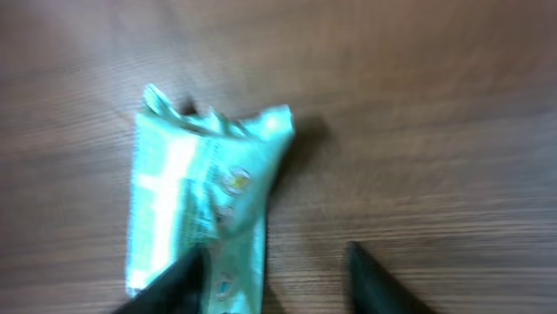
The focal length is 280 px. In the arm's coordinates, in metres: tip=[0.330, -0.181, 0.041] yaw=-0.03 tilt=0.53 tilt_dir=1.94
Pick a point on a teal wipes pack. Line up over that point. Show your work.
Teal wipes pack: pixel (207, 156)
Spot straight below the gripper: (298, 228)
Offset right in the image ≈ -0.037 m
Offset up in the image ≈ 0.034 m
Image right, in the arm's axes = (cos(yaw), sin(yaw)) = (cos(-0.03), sin(-0.03)) = (1.000, -0.030)
Image up, in the arm's axes = (-sin(yaw), cos(yaw)) = (0.030, 1.000)
Move = offset right * image right + offset up * image up = -0.037 * (1.000, -0.030) + 0.034 * (0.030, 1.000) = (-0.036, 0.035) m
New position = tip + move = (0.330, -0.181) + (-0.036, 0.035) = (0.294, -0.146) m
Length of the move = sqrt((-0.036)^2 + 0.035^2) = 0.050 m
Lined up to begin with (within 0.02 m)? 0.050 >= 0.02, so no
